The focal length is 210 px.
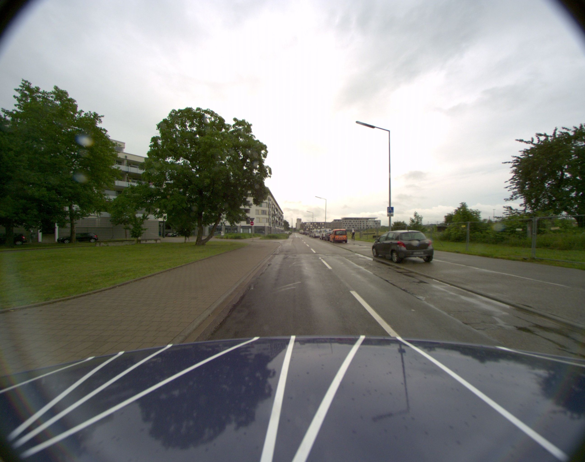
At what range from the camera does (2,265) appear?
27.6 ft

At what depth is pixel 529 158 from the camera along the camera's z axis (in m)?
20.6

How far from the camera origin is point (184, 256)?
12265 millimetres

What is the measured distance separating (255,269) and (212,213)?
48.9ft

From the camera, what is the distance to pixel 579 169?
57.4 feet

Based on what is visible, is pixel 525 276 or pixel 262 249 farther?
pixel 262 249

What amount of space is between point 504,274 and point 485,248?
474 inches

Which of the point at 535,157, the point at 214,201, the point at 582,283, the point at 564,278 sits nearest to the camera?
the point at 582,283

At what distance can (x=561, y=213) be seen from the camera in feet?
63.4

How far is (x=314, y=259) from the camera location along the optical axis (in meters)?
11.8

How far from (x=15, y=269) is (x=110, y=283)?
17.1ft

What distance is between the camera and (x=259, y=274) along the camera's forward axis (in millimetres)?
8040

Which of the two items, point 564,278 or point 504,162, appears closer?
point 564,278

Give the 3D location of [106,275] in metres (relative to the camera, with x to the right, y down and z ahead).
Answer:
(-6.47, 1.47, 7.11)

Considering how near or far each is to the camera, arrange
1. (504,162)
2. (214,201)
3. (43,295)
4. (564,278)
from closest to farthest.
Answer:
(43,295)
(564,278)
(214,201)
(504,162)

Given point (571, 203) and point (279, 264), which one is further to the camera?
point (571, 203)

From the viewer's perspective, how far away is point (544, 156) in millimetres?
20379

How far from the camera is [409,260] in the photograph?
9.02 metres

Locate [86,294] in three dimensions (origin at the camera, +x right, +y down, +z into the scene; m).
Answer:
(-5.16, 1.52, 5.12)

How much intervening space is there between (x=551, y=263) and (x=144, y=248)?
23519 millimetres

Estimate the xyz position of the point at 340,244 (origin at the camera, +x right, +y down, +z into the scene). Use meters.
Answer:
(5.46, 1.31, 24.24)

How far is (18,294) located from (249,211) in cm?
6999

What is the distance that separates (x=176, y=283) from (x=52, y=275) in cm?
460
